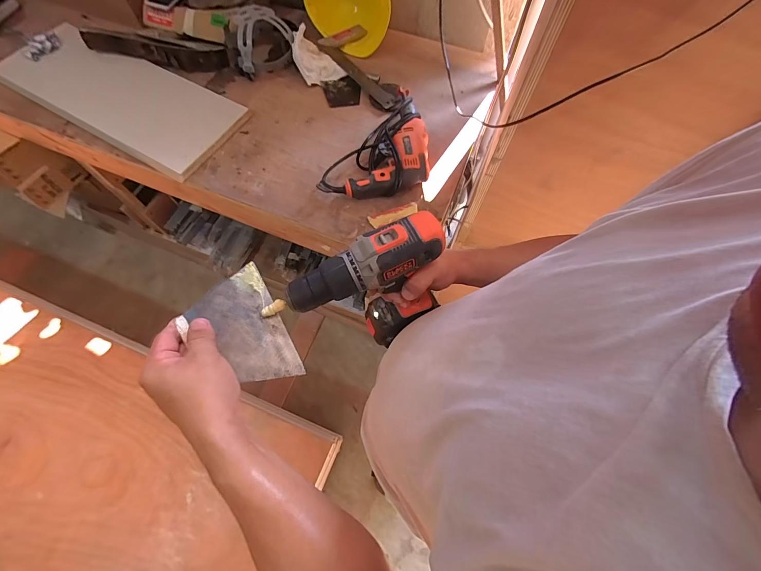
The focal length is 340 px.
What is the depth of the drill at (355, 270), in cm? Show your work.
Opposite edges: (293, 310), (435, 216)
Real span ≈ 22.0 cm
Span in the image = √((435 − 293)² + (310 − 216)²) = 170 px
Distance = focal length × real span ÷ span in the image = 340 × 22.0 ÷ 170 = 44.0 cm
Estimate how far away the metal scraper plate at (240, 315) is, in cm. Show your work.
Opposite edges: (246, 263), (302, 375)
Real span ≈ 13.8 cm
Span in the image = √((302 − 246)² + (375 − 263)²) = 125 px
Distance = focal length × real span ÷ span in the image = 340 × 13.8 ÷ 125 = 37.5 cm
